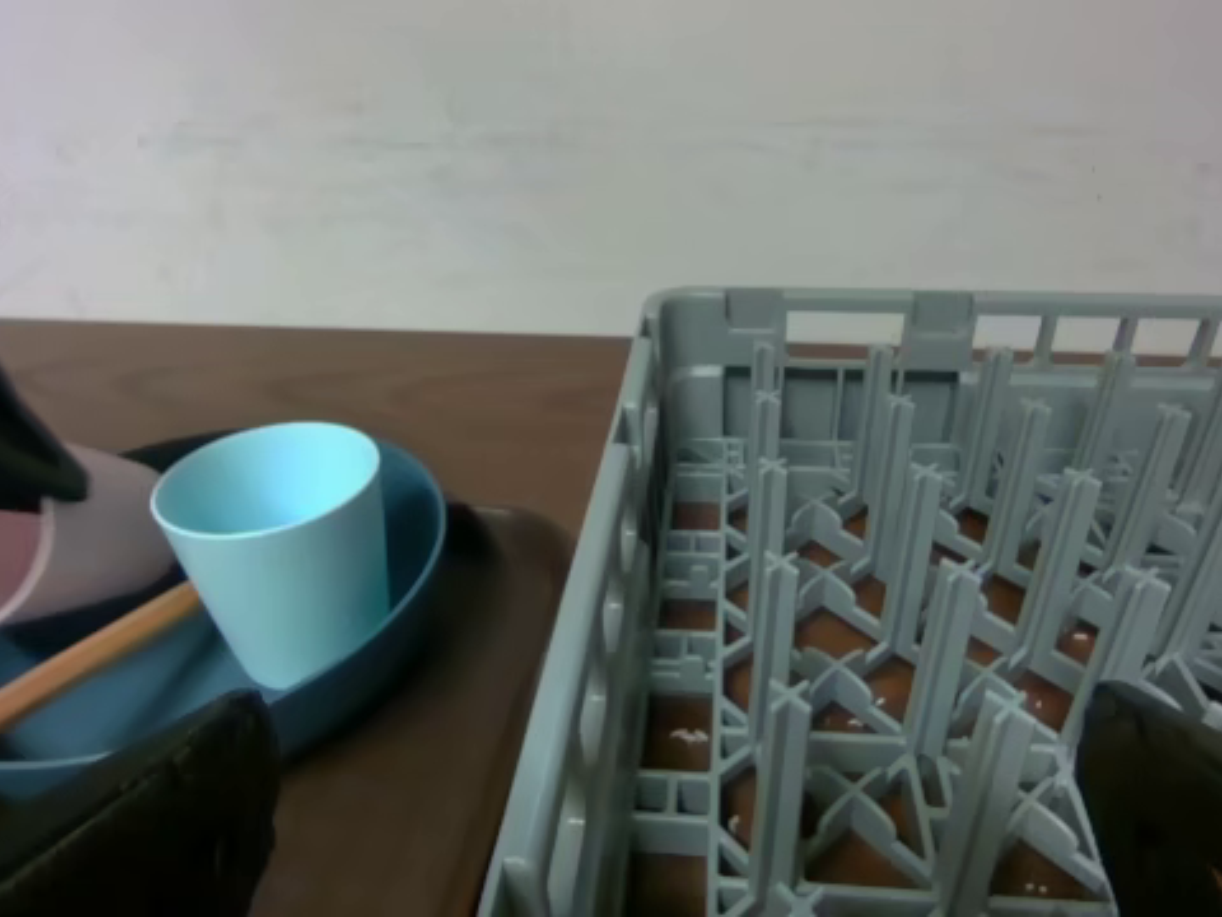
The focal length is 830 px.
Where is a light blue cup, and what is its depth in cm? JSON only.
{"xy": [268, 505], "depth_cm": 31.2}
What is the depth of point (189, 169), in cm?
59.1
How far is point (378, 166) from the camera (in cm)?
57.7
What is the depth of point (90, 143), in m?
0.589
